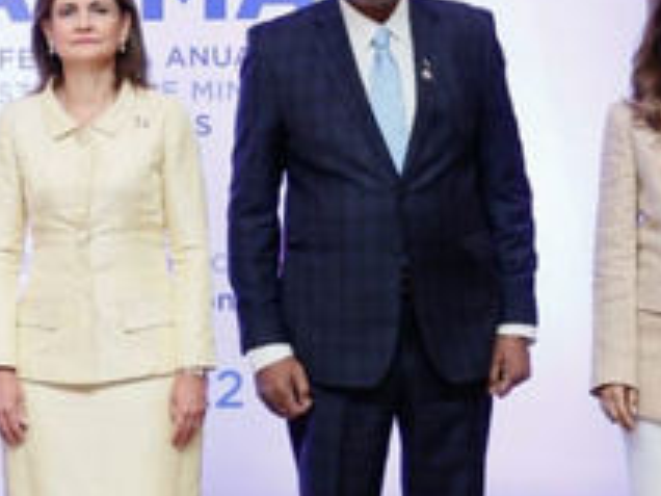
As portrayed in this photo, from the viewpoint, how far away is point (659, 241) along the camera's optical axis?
3.58 m

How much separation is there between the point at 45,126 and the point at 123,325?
381 millimetres

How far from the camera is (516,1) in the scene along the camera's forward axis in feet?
17.9

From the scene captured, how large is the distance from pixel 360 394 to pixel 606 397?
467mm

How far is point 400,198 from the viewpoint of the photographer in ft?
11.4

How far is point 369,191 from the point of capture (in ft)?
11.4

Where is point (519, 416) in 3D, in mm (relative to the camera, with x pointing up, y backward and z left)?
(-480, -5464, -531)

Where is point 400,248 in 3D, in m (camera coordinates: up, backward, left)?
(0.00, -3.47, -0.13)

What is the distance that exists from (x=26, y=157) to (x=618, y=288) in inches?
45.0

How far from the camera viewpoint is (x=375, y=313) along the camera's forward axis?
347 centimetres

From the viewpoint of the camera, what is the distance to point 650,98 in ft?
11.8

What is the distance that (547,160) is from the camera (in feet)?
17.8

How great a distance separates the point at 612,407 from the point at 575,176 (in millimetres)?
1921

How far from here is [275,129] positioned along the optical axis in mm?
3548

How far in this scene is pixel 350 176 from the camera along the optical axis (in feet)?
11.4

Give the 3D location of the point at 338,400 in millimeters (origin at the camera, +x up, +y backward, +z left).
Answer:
(-283, -3506, -13)

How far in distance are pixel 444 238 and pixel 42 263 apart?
0.76 metres

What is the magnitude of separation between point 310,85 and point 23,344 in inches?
29.0
